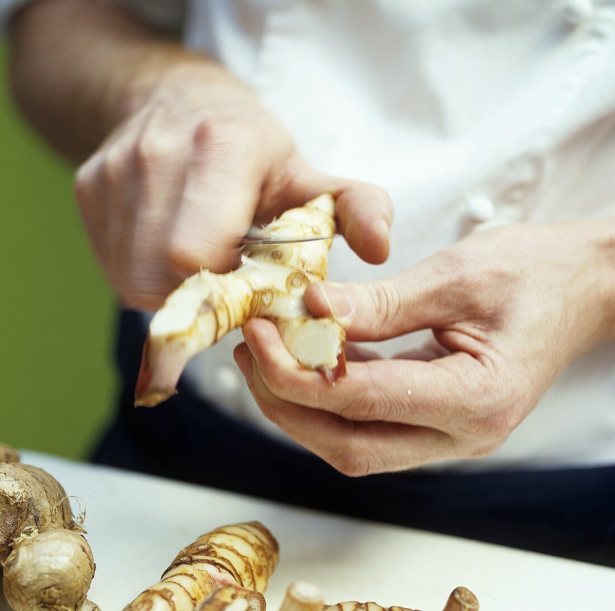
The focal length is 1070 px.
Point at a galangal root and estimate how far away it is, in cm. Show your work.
Location: (249, 300)
Edges: (136, 382), (334, 233)
Apparent size = √((334 - 136)² + (382 - 233)²) = 248 px
Actual size ≈ 10.7 cm
Distance = focal length × actual size / apparent size = 1070 × 10.7 / 248 = 46.2 cm
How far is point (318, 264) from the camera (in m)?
0.505
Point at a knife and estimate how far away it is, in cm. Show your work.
Location: (280, 239)
Edges: (239, 240), (334, 236)
Apparent size = √((334 - 239)² + (240 - 236)²) = 95 px
Actual size ≈ 4.3 cm
Distance = focal length × actual size / apparent size = 1070 × 4.3 / 95 = 48.4 cm
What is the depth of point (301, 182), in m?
0.549
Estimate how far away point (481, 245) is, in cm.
51.6
